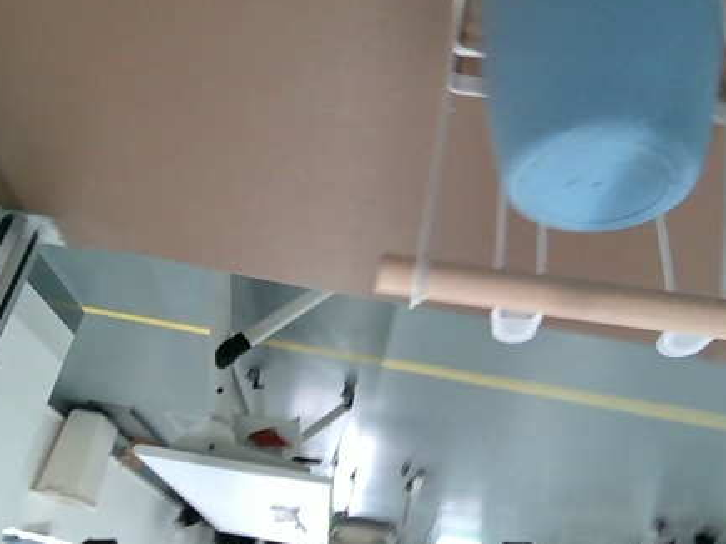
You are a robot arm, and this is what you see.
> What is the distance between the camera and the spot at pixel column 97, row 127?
45.3 centimeters
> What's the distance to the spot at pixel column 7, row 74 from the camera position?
42.1 centimeters
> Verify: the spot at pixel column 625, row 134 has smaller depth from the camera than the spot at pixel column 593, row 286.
yes
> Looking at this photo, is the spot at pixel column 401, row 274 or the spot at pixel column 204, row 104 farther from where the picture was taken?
the spot at pixel column 204, row 104
